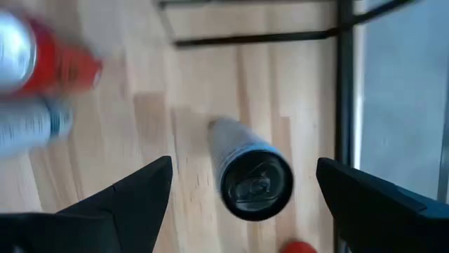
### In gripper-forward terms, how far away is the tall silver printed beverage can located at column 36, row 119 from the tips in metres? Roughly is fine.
About 0.10 metres.

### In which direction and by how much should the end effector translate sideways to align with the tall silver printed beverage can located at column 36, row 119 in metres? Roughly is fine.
Left by 0.19 metres.

